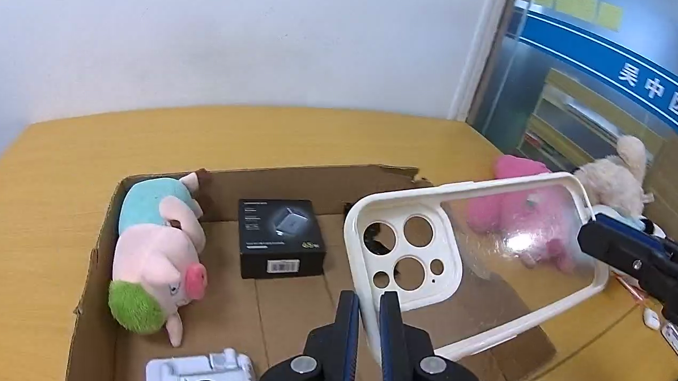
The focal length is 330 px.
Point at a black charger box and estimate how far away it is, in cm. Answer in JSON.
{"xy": [279, 232], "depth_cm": 38.1}
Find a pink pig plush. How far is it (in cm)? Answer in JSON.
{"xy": [158, 270], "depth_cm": 23.8}
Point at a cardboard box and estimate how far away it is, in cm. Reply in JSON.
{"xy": [264, 318], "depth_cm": 33.4}
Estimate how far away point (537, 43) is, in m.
0.807
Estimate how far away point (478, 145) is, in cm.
92.4
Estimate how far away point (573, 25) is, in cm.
67.8
